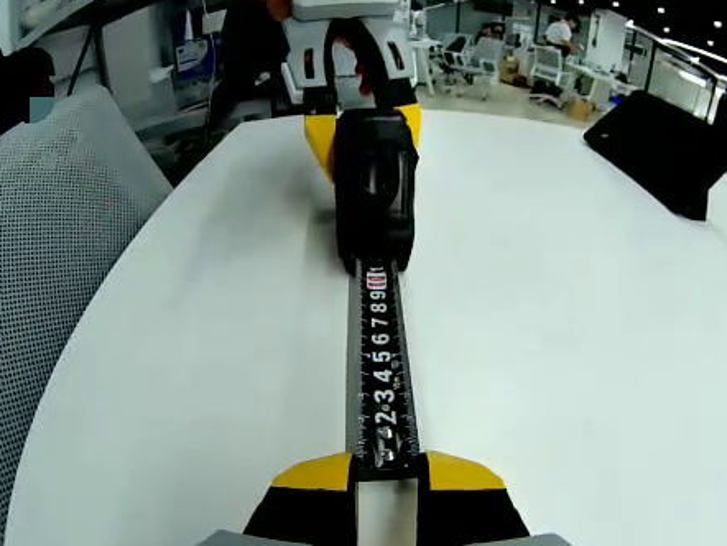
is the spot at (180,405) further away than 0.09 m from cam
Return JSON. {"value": true}
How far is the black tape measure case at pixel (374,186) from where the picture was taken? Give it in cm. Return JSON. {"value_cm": 18.0}
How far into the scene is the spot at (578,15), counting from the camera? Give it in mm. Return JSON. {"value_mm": 3279}
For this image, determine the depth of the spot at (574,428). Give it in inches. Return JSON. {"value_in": 5.0}
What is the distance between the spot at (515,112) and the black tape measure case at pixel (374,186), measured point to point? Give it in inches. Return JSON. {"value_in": 131.8}
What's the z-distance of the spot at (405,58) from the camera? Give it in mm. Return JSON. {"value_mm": 220}
